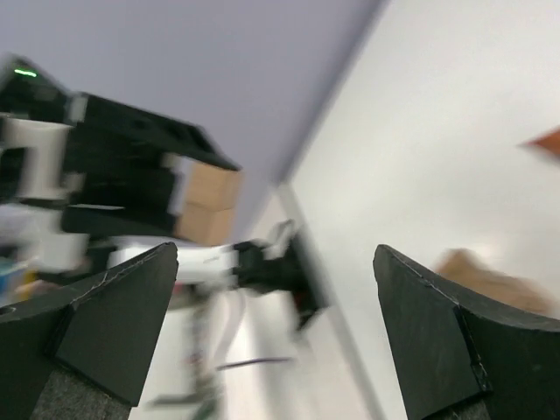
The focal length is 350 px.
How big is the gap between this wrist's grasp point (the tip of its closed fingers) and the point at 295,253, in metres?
0.54

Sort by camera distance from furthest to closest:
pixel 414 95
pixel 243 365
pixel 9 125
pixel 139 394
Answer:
1. pixel 243 365
2. pixel 414 95
3. pixel 9 125
4. pixel 139 394

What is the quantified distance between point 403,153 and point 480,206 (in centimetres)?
15.0

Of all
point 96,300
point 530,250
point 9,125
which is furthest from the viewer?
point 530,250

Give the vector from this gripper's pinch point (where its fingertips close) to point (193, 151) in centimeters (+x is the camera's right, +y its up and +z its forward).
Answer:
(-6.4, 6.0, 10.5)

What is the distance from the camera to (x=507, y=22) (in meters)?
0.40

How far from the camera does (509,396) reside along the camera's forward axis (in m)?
0.06

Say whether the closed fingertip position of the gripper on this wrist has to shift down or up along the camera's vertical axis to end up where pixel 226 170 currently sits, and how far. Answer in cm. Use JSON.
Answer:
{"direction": "up", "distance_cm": 4.6}

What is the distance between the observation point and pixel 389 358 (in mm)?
436

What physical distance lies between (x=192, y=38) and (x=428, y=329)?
718 millimetres

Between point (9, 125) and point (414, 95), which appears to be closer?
point (9, 125)

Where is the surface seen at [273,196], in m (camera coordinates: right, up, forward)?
(-0.033, 0.028, 0.845)

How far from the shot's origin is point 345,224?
1.899ft

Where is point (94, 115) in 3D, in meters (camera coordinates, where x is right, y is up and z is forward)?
(-0.141, 0.068, 0.249)

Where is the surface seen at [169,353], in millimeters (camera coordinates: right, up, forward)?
(-670, -826, 1940)

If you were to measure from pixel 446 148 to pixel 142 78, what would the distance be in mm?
587

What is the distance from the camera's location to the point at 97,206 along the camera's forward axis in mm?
273

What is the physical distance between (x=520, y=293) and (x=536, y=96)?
8.03 inches

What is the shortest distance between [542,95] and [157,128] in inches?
14.62

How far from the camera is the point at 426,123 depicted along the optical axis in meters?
0.47

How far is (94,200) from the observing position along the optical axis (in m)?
0.28

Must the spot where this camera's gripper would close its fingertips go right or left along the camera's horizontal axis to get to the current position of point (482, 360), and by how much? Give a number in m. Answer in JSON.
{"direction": "right", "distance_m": 0.043}

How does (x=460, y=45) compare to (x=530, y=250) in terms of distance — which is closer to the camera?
(x=530, y=250)

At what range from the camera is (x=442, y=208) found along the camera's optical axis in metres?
0.42

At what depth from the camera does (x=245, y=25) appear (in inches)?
26.61

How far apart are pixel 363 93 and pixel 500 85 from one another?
26.4 cm

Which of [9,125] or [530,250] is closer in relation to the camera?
[9,125]
